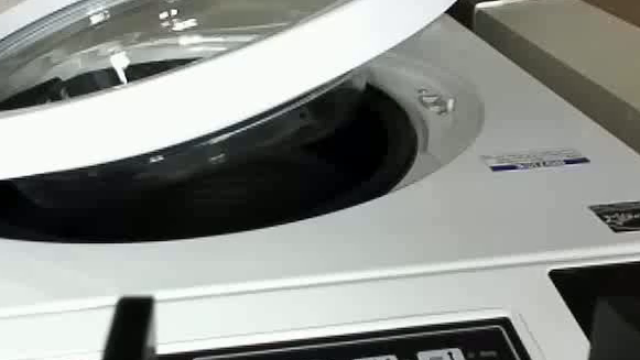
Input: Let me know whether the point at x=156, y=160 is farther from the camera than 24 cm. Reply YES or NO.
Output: YES
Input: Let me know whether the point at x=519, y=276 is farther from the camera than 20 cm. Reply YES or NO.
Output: YES
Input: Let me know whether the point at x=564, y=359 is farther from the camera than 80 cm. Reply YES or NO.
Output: NO
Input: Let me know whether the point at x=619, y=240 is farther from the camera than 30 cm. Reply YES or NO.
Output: YES
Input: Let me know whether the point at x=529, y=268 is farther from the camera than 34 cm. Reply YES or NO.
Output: YES
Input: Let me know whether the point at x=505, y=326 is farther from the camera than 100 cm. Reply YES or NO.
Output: NO
